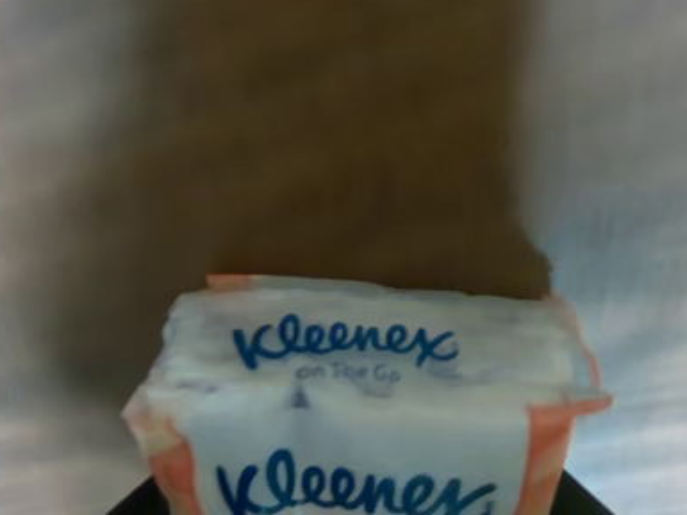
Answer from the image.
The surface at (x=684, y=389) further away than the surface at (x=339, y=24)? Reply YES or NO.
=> YES
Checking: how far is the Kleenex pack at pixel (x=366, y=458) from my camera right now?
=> 6.4 centimeters
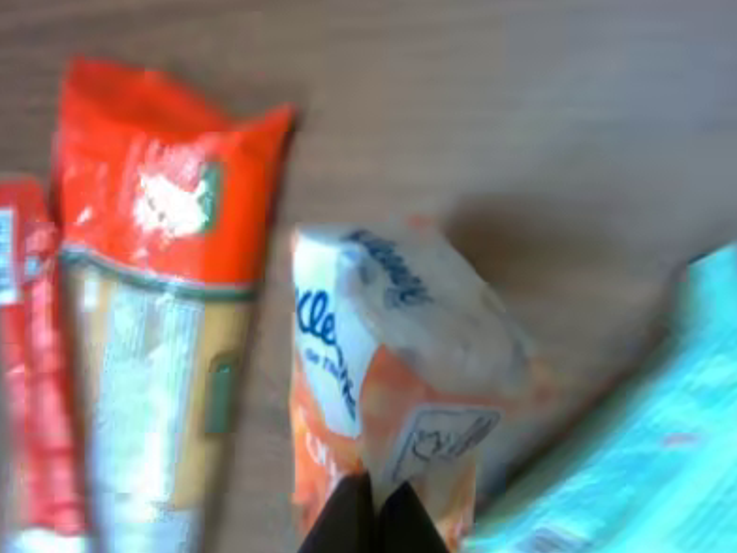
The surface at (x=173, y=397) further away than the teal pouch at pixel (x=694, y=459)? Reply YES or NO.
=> YES
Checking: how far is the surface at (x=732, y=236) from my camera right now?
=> 17.7 centimeters
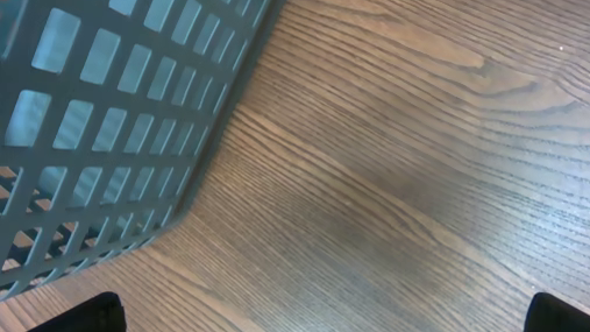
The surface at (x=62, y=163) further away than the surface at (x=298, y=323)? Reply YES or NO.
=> NO
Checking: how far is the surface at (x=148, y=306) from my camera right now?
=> 37.6 centimeters
